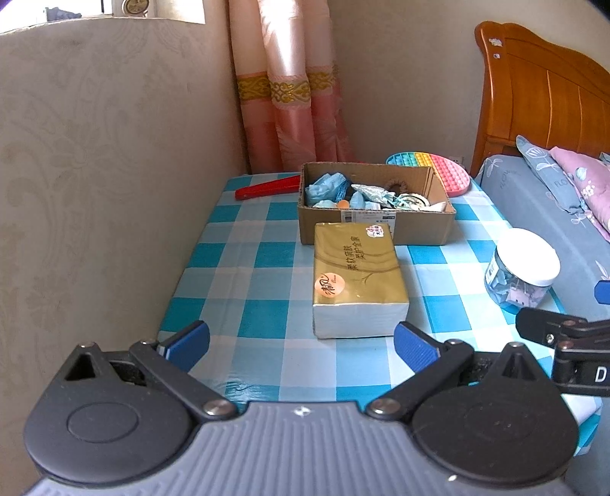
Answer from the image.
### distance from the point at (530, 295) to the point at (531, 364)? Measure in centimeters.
roughly 29.2 cm

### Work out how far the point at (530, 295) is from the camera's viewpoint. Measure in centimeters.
Somewhere near 27.1 cm.

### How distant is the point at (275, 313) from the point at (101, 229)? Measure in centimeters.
approx 21.9 cm

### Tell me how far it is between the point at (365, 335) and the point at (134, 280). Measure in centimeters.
Looks like 26.6 cm.

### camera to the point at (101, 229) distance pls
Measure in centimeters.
About 22.3 cm from the camera.

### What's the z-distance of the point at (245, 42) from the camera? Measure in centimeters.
Estimated at 52.0 cm.

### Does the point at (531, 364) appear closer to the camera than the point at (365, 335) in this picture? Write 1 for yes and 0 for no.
1

